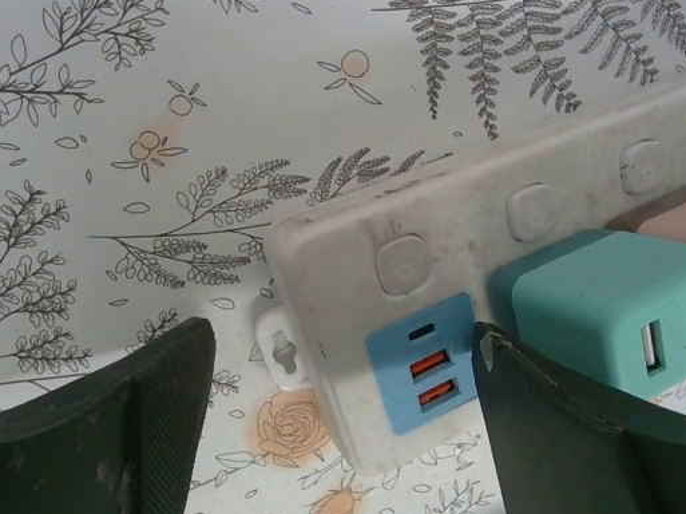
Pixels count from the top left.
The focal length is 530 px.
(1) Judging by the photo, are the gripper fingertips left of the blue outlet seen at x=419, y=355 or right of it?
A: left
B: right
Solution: A
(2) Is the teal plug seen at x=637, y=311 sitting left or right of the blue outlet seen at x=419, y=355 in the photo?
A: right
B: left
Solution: A
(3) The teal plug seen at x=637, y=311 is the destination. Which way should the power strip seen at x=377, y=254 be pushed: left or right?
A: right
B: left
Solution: A
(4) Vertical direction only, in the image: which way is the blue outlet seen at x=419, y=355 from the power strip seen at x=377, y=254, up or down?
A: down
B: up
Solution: A
